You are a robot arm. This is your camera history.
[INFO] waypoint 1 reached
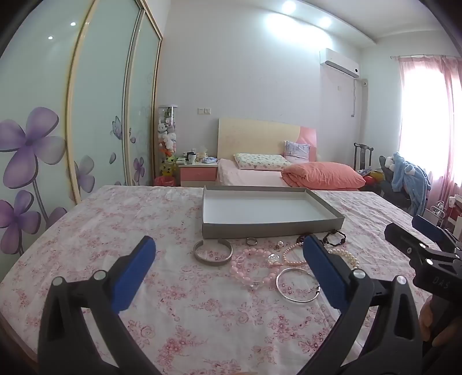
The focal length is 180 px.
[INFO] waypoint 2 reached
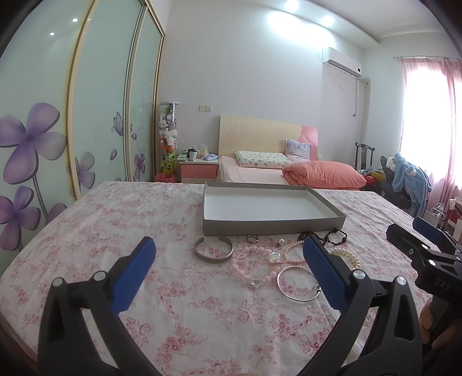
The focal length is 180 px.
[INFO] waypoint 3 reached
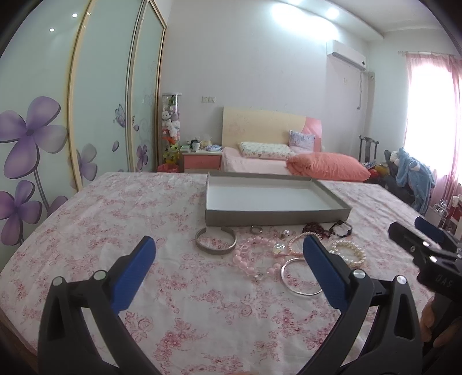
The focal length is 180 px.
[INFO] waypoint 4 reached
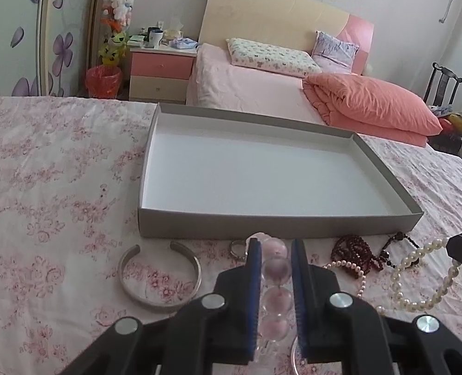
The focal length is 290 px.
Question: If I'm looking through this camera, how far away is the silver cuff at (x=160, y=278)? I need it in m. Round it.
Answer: Around 0.2m.

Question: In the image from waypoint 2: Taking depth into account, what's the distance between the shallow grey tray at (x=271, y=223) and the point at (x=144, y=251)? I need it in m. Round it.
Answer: Around 0.3m.

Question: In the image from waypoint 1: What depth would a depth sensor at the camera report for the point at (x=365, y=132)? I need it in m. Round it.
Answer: Around 2.4m.

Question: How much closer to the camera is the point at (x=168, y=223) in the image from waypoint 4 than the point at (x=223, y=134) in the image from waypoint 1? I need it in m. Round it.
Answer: 2.0m.

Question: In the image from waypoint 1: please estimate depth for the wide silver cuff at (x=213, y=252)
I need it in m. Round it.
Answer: Around 0.3m.

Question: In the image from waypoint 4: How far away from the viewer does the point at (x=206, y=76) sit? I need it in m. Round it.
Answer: Around 1.5m.

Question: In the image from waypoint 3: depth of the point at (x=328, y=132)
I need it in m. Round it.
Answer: Around 2.4m.

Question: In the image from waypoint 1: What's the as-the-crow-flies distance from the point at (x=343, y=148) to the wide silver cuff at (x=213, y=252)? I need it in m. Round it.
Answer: Around 3.2m.

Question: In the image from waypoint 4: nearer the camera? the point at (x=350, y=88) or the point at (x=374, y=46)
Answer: The point at (x=350, y=88).

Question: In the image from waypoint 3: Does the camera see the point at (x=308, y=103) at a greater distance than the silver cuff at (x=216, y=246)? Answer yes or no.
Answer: Yes.

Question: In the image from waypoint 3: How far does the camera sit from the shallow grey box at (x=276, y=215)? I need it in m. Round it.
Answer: Around 0.3m.

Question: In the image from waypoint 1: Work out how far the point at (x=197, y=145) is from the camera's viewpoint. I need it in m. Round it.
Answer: Around 2.3m.

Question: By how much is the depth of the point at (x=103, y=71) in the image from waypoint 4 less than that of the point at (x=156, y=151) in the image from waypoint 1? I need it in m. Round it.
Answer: 0.5m.

